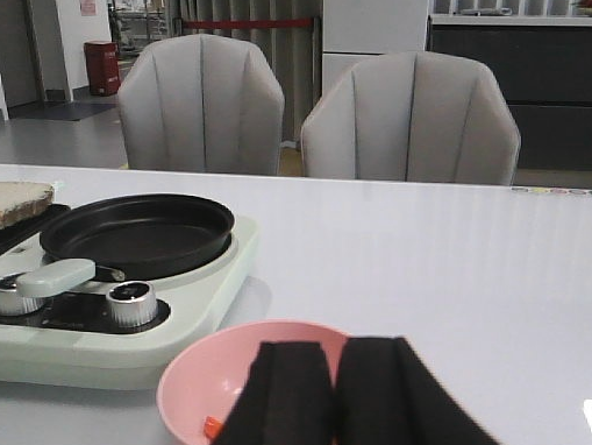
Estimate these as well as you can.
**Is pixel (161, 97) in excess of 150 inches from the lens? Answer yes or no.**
no

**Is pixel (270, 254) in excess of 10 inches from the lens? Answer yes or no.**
yes

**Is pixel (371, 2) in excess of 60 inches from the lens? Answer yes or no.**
yes

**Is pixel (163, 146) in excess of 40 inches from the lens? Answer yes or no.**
yes

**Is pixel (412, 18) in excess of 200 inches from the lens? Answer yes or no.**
no

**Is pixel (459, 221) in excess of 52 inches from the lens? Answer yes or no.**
no

